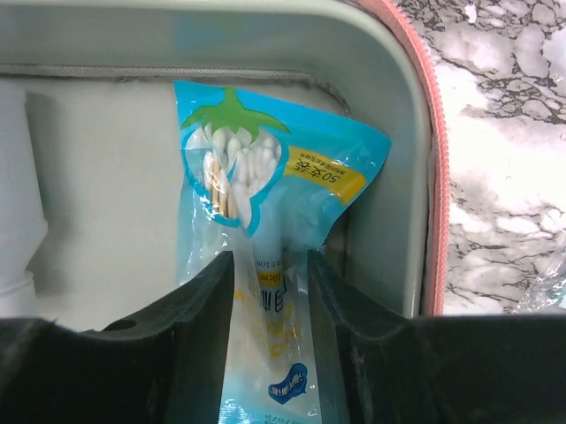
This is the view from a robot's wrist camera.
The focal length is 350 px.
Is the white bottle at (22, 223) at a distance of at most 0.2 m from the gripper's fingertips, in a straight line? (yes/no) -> yes
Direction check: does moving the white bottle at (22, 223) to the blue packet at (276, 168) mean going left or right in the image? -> right
